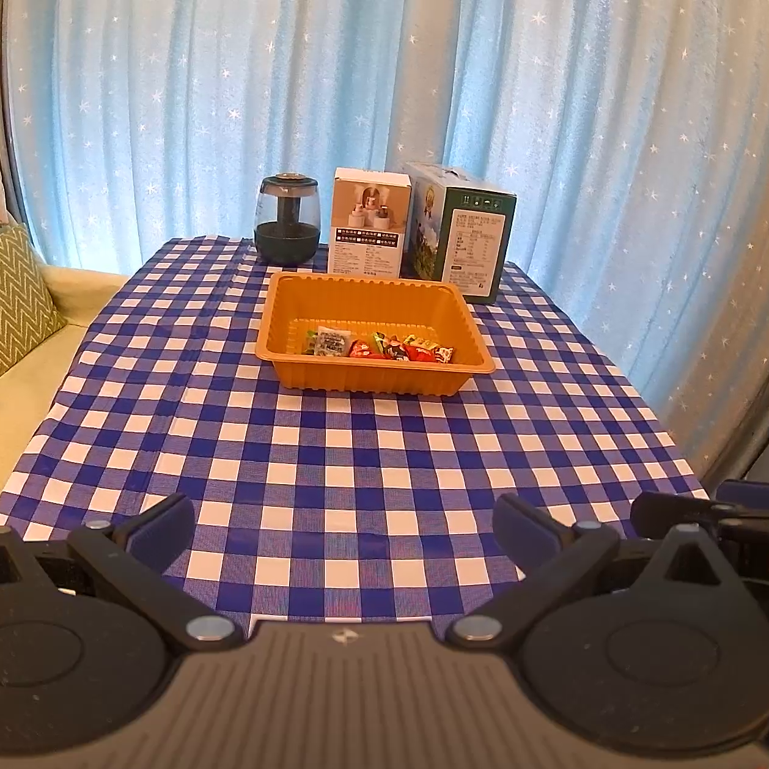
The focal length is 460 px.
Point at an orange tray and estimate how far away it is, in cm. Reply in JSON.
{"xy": [361, 304], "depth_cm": 66.5}
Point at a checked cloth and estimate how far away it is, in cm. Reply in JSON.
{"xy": [337, 506], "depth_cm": 41.2}
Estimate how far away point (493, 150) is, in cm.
87.6
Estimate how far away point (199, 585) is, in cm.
32.9
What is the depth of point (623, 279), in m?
0.970
